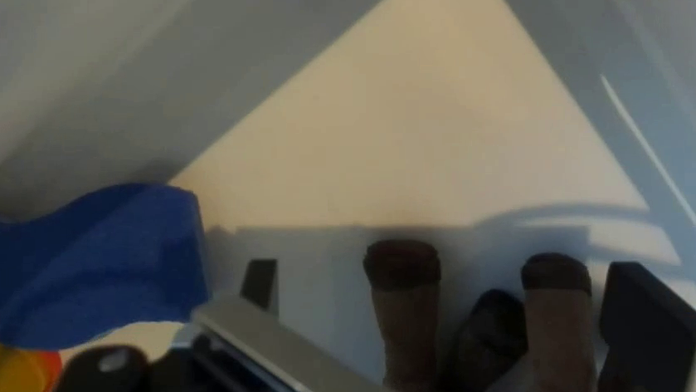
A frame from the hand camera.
* **the blue block distance from lens:** 11.5 in.
